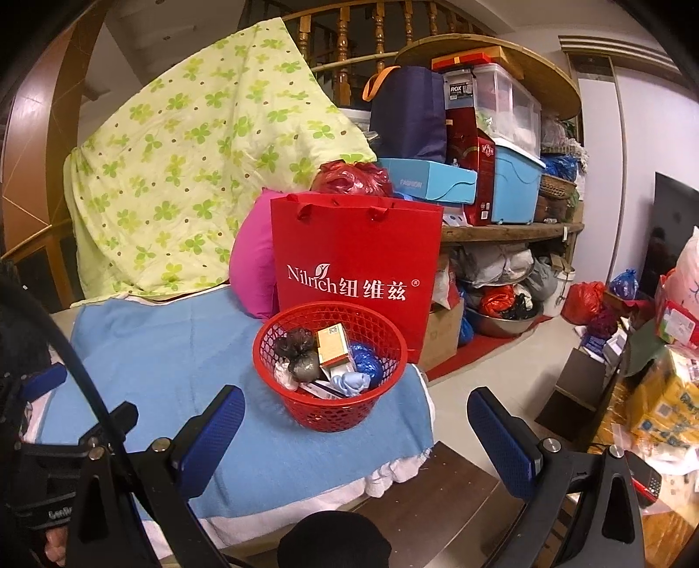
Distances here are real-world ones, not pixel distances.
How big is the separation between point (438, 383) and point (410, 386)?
0.663 metres

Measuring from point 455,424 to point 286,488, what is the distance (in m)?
0.754

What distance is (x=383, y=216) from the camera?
16.57 inches

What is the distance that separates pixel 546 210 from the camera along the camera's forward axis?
3.870 ft

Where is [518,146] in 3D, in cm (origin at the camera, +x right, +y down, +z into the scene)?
(67.9, -67.1, 80.5)

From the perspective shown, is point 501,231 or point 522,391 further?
point 522,391

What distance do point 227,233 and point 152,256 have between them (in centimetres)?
36.9

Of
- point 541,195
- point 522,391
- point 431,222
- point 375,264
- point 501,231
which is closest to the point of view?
point 431,222

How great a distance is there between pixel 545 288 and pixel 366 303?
132.1 cm

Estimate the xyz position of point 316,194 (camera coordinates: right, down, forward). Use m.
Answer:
(-0.085, -0.255, 0.560)

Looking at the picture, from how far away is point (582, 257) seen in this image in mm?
1505

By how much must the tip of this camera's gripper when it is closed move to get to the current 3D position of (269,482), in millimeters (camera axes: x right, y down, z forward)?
(-136, 238, 215)

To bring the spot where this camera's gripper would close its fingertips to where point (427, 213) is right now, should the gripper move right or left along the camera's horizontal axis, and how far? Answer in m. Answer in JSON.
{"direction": "right", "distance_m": 0.120}

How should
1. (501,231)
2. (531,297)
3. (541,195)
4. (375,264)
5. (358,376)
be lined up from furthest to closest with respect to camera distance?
(531,297)
(541,195)
(501,231)
(375,264)
(358,376)

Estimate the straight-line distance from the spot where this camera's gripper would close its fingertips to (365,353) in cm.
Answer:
34.2

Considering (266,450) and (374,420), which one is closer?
(266,450)

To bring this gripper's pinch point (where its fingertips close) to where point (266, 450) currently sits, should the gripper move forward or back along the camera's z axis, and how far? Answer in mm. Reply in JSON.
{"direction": "forward", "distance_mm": 252}

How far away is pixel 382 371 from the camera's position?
0.463m

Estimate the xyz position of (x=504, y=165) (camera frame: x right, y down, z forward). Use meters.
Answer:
(0.557, -0.531, 0.783)

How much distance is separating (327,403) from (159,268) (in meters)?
1.031

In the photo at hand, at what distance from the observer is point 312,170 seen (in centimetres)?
74.2

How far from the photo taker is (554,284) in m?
1.337

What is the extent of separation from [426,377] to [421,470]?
2.040 feet

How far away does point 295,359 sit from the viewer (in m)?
0.423

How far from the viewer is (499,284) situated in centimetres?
121.2

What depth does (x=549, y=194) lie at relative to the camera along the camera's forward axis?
108.1 centimetres
